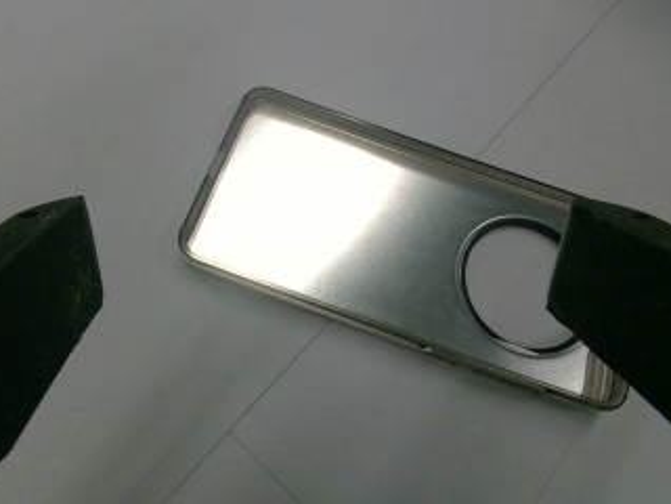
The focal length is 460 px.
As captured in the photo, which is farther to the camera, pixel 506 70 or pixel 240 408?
pixel 506 70

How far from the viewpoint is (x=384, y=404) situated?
16.2cm

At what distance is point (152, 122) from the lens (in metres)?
0.180

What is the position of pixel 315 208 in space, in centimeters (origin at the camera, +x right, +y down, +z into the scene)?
(-0.8, -1.7, 18.0)

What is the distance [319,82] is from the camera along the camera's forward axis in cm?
20.0

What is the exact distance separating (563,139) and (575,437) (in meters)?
0.124

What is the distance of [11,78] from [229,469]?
0.175 meters

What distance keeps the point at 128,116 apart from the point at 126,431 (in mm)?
121

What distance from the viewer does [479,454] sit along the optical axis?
163 millimetres

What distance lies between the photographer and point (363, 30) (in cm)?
21.3

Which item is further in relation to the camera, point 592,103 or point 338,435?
point 592,103

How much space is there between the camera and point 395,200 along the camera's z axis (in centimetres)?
18.8

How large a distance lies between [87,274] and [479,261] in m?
0.146

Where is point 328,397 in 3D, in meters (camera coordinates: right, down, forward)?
(-0.003, 0.051, 0.159)

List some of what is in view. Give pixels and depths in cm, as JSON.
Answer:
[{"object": "metal plate", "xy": [376, 238], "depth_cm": 18.1}]

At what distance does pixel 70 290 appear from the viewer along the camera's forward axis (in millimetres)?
75

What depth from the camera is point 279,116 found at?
19.1 cm

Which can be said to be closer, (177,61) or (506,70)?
(177,61)
